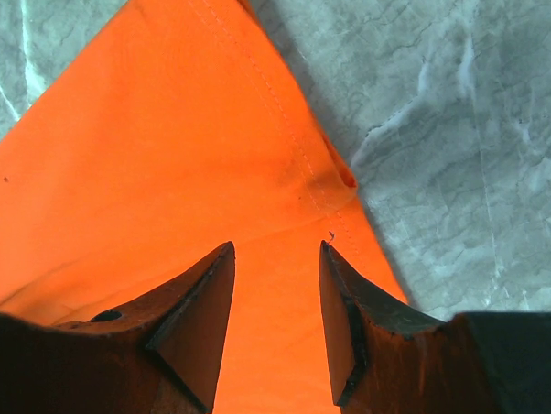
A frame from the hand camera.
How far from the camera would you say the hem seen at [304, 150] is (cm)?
Approx. 16.5 centimetres.
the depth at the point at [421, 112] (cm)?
Approx. 14.7 centimetres.
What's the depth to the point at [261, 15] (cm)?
Approx. 15.1 centimetres.
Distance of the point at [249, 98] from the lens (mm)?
Approx. 163 millimetres.
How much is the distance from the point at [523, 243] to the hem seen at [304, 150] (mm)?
Approx. 108 millimetres.
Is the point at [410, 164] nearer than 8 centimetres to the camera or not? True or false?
False.
